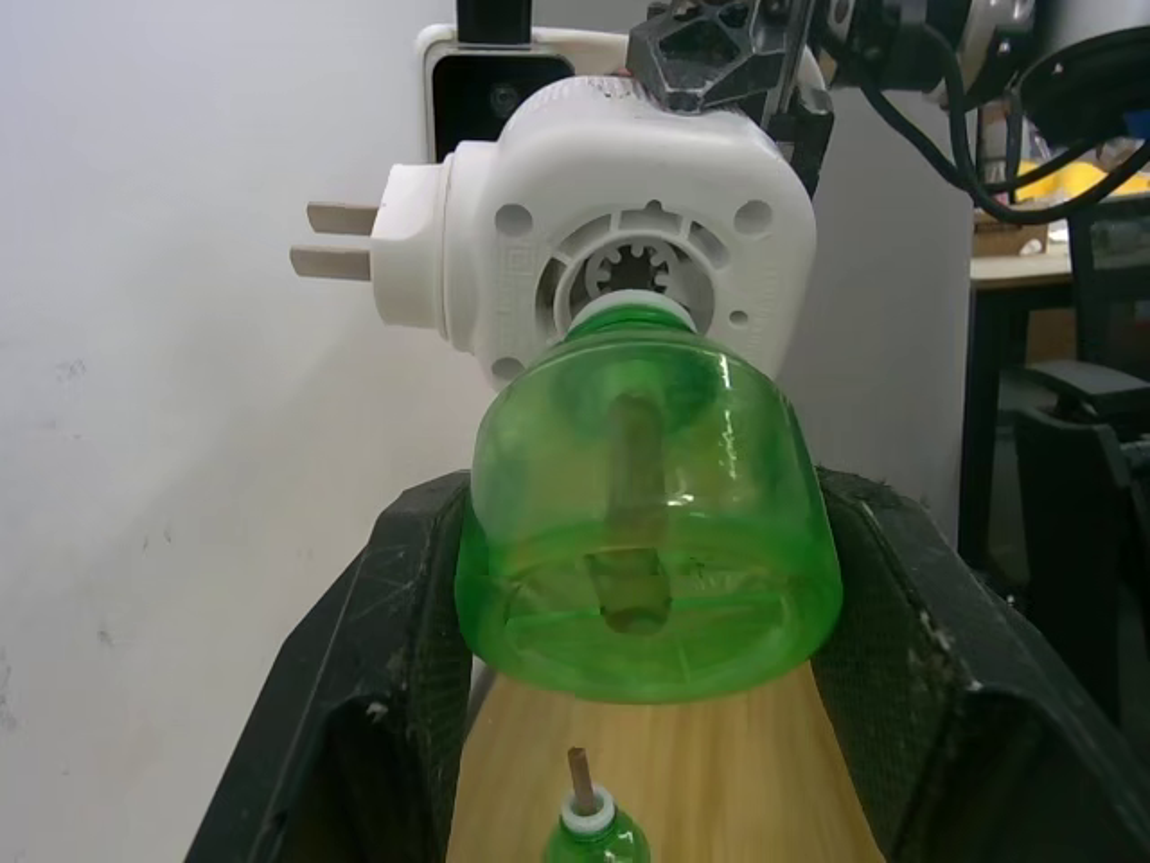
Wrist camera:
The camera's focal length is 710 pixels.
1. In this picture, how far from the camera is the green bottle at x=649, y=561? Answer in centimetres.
Around 7.0 cm
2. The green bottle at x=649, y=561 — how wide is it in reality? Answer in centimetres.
Around 3.8 cm
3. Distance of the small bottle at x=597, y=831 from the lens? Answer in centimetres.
Around 25.8 cm
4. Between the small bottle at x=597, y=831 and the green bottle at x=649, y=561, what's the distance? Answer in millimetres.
Around 232 mm
